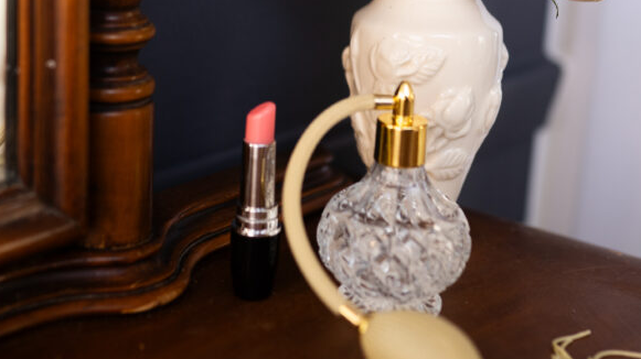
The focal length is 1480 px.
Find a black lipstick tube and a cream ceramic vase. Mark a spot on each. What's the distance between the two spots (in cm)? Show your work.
Black lipstick tube: at (256, 225), depth: about 66.7 cm
Cream ceramic vase: at (433, 64), depth: about 70.9 cm
Gap across the image: about 10.8 cm
Depth gap = 70.9 - 66.7 = 4.2 cm
Straight-line distance = sqrt(gap across the image^2 + depth gap^2) = sqrt(10.8^2 + 4.2^2) = 11.6 cm
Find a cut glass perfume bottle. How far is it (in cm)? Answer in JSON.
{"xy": [395, 224], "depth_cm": 64.1}
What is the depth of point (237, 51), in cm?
82.2
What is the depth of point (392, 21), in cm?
72.0
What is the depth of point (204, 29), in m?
0.80
